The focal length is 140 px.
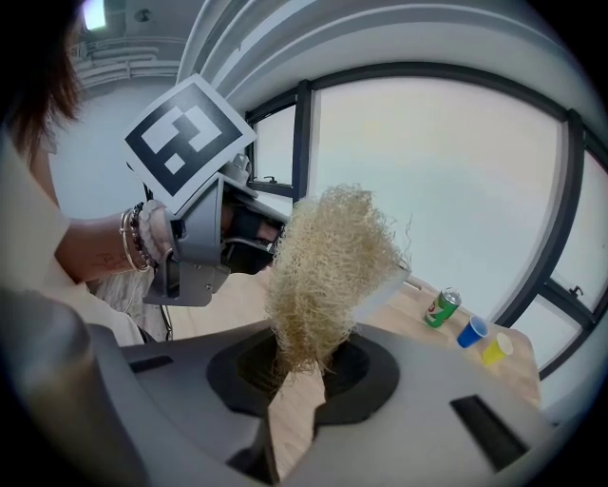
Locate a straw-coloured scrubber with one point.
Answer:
(328,267)

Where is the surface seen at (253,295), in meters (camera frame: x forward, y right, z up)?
(0.394, -0.151, -0.145)

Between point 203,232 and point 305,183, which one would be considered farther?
point 305,183

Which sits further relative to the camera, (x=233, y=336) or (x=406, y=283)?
(x=406, y=283)

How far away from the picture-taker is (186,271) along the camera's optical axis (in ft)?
0.29

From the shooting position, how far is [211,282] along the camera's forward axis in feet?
0.34

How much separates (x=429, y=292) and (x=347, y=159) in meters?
0.89

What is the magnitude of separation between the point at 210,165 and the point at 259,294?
393mm

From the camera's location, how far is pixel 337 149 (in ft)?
2.88

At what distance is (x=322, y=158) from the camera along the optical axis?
38.62 inches

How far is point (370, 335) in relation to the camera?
71 mm

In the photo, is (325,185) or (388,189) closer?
(388,189)

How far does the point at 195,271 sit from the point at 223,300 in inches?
13.39

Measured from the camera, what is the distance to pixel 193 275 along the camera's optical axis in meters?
0.09

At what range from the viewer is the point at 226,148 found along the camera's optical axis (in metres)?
0.06

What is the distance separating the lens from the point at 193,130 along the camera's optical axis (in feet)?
0.17

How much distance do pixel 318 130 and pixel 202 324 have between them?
50.75 inches

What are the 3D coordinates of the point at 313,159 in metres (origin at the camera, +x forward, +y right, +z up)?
(1.031, 0.070, 0.680)
